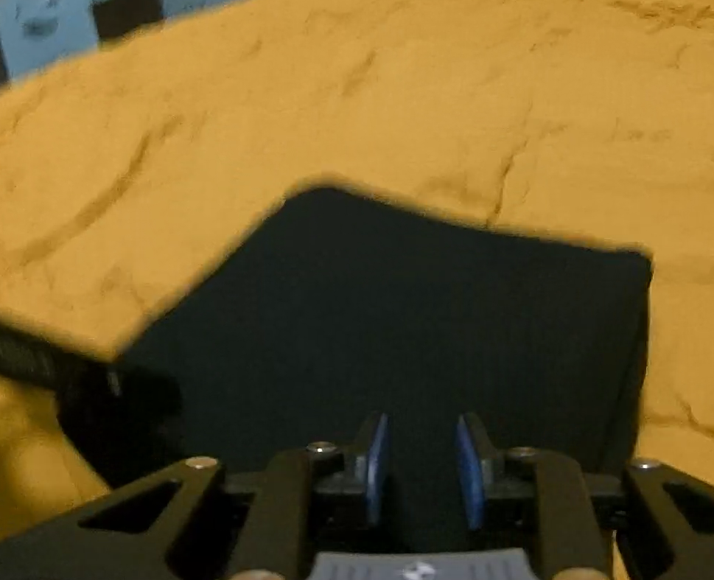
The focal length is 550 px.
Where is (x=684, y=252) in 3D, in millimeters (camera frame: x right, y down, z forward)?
(206, -25, 309)

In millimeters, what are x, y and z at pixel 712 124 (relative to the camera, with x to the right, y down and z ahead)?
(365, -177, 478)

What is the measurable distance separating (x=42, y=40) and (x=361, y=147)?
205.5 cm

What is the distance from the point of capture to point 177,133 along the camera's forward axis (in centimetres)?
57.2

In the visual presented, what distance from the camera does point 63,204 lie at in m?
0.479

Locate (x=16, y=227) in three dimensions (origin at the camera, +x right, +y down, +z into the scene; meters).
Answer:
(-0.331, -0.060, 0.463)

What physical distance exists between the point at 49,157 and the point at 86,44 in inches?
69.82

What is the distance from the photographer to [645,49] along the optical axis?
28.95 inches

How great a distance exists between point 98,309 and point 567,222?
0.318 m

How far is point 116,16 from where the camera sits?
2.221 metres

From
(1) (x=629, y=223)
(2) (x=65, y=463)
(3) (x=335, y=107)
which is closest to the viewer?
(2) (x=65, y=463)

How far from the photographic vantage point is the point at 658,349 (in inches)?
9.88

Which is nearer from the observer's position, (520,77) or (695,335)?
(695,335)

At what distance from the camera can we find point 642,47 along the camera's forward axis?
737 mm

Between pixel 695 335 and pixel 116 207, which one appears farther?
pixel 116 207

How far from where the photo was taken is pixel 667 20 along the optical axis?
914 millimetres

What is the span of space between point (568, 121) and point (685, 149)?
0.119 m

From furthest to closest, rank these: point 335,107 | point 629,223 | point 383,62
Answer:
point 383,62
point 335,107
point 629,223

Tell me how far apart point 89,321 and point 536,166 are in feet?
1.145

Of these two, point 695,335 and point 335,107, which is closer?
point 695,335

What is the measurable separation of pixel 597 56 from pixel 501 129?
0.338 m

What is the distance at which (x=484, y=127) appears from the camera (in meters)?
0.499

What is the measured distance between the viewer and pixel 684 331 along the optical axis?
257mm
